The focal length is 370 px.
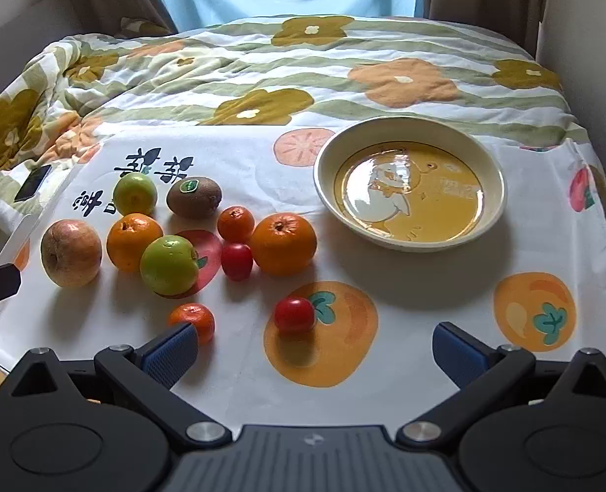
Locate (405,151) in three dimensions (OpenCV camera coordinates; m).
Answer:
(0.121, -0.111, 0.413)

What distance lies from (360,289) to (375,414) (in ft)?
0.364

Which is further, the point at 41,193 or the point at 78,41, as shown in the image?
the point at 78,41

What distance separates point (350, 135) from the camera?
0.405m

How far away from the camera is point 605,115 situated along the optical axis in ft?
2.456

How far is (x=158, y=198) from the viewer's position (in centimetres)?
42.0

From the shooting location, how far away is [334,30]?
108.8 cm

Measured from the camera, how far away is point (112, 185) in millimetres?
450

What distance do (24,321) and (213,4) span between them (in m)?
1.667

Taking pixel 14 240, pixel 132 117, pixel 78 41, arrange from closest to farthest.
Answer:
pixel 14 240
pixel 132 117
pixel 78 41

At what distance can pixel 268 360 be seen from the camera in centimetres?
28.6

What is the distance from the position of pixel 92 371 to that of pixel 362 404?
219 mm

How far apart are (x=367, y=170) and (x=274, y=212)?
0.112m

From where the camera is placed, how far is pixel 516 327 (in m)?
0.273

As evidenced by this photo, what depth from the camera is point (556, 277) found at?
0.965 feet

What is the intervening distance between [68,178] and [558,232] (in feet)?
2.113

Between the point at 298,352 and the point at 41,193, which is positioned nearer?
the point at 298,352

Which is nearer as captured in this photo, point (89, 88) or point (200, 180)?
point (200, 180)

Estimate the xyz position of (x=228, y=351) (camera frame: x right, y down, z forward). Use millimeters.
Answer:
(-63, 88, 294)

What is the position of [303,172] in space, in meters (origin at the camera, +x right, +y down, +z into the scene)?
(0.000, -0.085, 0.418)

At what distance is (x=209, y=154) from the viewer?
1.512 ft

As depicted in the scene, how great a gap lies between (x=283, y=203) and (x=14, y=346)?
1.157ft

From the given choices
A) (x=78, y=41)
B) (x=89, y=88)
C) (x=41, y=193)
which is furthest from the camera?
(x=78, y=41)
